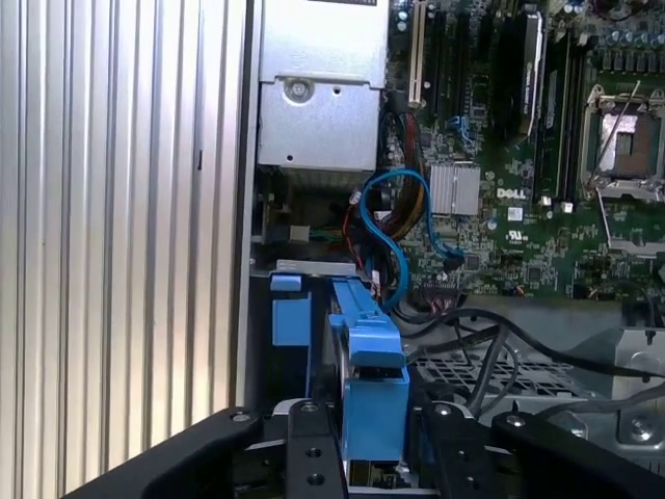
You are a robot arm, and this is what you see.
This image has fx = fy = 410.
In terms of distance to the camera, which is greater: the surface at 611,342 or the surface at 538,350?
the surface at 538,350
Camera-wise, the surface at 128,43 or the surface at 457,454, which is closer?
the surface at 457,454
Quick one: depth of the surface at 118,101 in cm?
37.3 cm
Please verify whether the lens is less than 90 cm from the surface at 158,27. True or false?
true
What's the length of the vector from the surface at 611,342 to the surface at 118,101 in cm?
45.8 cm
Compute the depth of the surface at 397,16 in camera coordinates. Use cm.
34.5 cm
